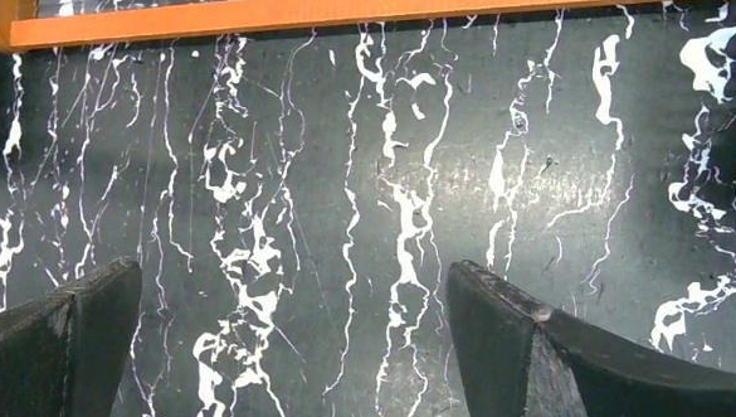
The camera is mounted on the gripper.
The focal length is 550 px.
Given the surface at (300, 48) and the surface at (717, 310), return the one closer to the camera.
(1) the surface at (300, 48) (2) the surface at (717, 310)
(2) the surface at (717, 310)
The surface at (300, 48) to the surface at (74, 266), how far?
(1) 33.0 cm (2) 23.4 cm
(2) 23.4 cm
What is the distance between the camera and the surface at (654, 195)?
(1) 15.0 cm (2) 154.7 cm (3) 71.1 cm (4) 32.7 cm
(4) 32.7 cm
